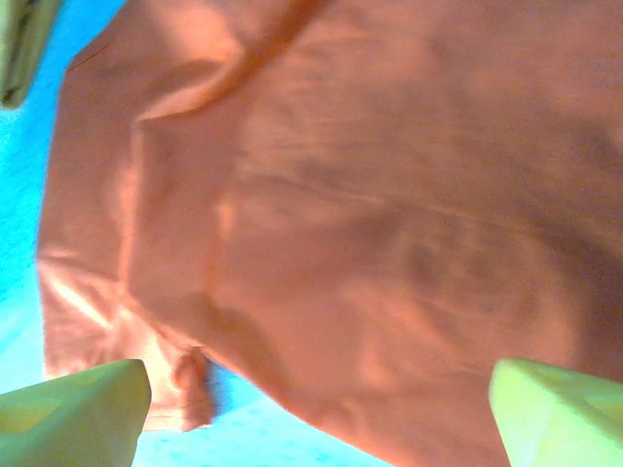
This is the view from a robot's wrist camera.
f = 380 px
Q: Tell me which way, left or right, the TCP should go for the cloth at (351, 201).
A: right
Q: Give me the range from the camera to the cloth at (351, 201). [millimetres]
A: 208 millimeters
